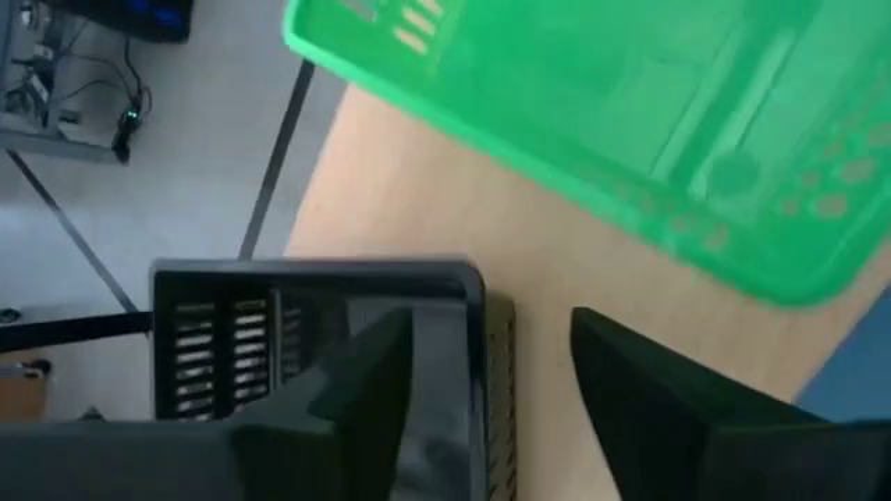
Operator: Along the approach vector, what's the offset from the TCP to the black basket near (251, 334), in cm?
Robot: 13.1
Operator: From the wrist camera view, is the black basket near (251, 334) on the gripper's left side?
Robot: Yep
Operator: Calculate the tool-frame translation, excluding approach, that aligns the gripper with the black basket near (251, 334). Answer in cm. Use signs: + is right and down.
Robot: (-12.5, 7.6)
